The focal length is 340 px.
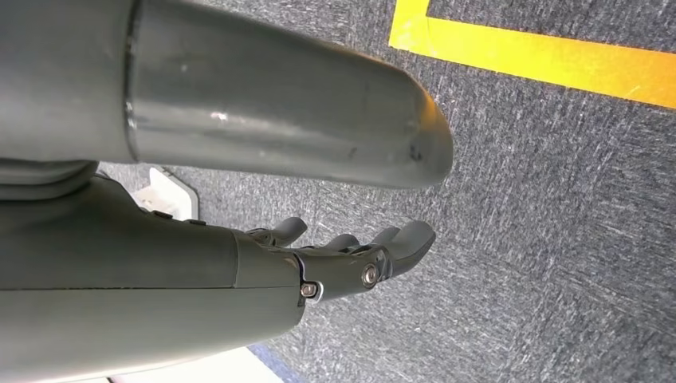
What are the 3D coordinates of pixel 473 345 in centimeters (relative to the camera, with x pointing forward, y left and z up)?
(43.8, -17.5, -19.2)

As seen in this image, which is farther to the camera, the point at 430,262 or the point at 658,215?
the point at 430,262

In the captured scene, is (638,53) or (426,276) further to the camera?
(426,276)

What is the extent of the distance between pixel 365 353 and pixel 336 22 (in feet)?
1.593

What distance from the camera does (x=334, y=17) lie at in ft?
1.455

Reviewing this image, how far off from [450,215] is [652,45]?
0.235m

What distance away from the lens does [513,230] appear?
381 mm

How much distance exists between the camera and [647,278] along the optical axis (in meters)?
0.323

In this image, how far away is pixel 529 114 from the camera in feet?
1.133

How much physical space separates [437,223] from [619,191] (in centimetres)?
18.2

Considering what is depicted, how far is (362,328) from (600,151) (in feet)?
1.281

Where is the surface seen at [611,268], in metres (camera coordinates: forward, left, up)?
(0.338, -0.273, -0.072)

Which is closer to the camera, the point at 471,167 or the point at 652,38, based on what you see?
the point at 652,38

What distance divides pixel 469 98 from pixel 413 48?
8.8 centimetres

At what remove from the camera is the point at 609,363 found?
35.8 cm

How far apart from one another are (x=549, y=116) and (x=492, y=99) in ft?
0.188

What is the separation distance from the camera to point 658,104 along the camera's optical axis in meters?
0.289

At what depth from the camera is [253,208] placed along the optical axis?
612mm

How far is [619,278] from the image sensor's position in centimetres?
33.7

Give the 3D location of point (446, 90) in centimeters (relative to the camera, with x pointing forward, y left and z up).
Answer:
(38.7, -12.4, 11.9)

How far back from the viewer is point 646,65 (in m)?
0.287
